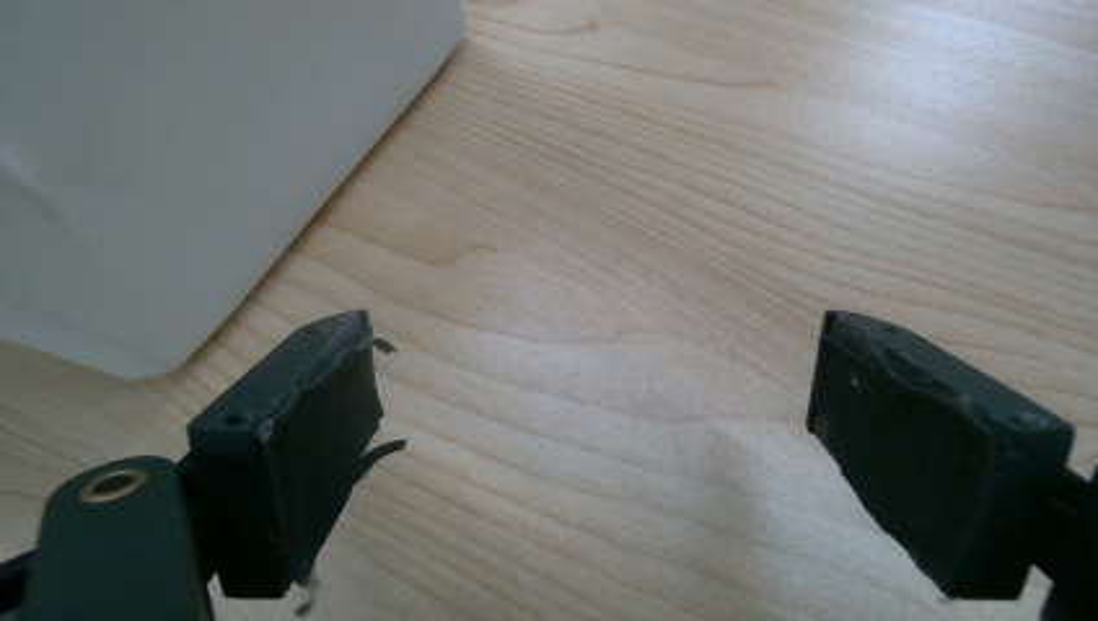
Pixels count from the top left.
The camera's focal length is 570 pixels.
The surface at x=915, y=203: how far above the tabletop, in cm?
It's 0.0 centimeters up.
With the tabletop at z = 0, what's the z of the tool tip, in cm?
I'd estimate 4.0 centimeters.
